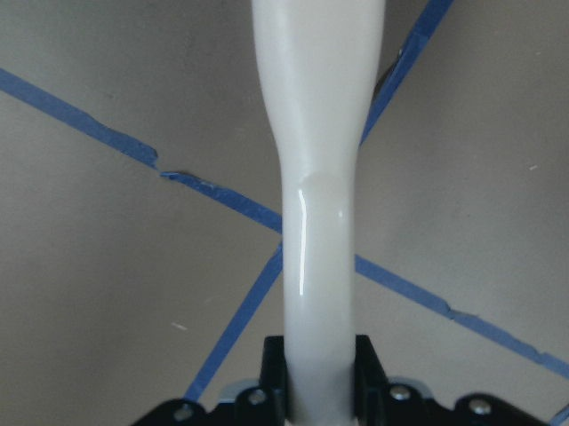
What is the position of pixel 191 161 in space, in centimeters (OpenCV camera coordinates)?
(-5.1, -2.6, 21.4)

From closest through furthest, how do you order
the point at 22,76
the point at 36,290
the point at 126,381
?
the point at 22,76 → the point at 36,290 → the point at 126,381

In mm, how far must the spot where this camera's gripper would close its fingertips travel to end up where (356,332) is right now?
103

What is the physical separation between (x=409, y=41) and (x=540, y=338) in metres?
0.208

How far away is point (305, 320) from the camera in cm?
12.8

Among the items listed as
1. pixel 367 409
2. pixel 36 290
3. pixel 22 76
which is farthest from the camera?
pixel 36 290

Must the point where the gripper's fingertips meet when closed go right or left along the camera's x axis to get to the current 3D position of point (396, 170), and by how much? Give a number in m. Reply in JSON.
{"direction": "right", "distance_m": 0.046}

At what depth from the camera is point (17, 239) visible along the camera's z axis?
22.7cm

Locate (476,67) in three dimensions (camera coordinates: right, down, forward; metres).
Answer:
(0.090, -0.069, 0.198)

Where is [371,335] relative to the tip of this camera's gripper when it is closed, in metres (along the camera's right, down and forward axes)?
(0.040, 0.019, 0.099)

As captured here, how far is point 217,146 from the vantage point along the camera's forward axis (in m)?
0.212

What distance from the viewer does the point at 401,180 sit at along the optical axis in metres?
0.220

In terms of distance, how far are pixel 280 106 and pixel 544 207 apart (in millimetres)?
181

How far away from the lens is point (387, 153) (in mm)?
213

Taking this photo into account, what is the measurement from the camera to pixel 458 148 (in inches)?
8.43

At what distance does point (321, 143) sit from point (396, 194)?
110 millimetres

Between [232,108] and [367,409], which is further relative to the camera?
[232,108]

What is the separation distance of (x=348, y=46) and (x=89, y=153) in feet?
0.495

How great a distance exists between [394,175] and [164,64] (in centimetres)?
12.8

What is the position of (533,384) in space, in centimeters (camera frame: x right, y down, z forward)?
(16.6, 11.9, 27.8)

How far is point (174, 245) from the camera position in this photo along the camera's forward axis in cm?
23.2

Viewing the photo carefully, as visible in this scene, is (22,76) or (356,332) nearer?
(22,76)

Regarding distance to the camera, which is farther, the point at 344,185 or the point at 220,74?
the point at 220,74

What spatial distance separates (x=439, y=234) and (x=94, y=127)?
194 millimetres

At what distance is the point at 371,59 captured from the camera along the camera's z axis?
12.8 centimetres

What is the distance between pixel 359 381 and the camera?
0.132m

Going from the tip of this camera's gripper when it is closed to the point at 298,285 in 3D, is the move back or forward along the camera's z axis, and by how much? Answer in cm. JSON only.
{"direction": "back", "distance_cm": 3.1}
